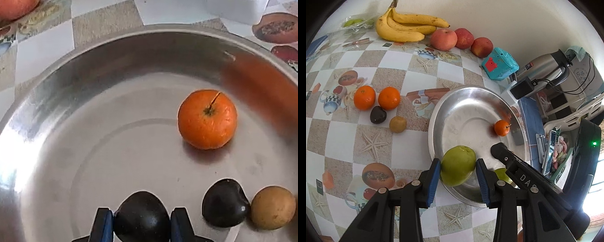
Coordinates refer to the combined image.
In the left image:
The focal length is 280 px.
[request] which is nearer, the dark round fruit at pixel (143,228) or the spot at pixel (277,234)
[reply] dark round fruit at pixel (143,228)
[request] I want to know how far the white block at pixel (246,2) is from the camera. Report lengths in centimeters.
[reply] 20.1
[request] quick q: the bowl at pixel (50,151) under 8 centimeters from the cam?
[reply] No
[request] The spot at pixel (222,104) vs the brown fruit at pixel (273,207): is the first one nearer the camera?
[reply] No
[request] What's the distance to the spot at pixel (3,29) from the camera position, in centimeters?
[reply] 29.7
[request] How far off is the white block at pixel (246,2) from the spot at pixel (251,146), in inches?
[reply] 4.7
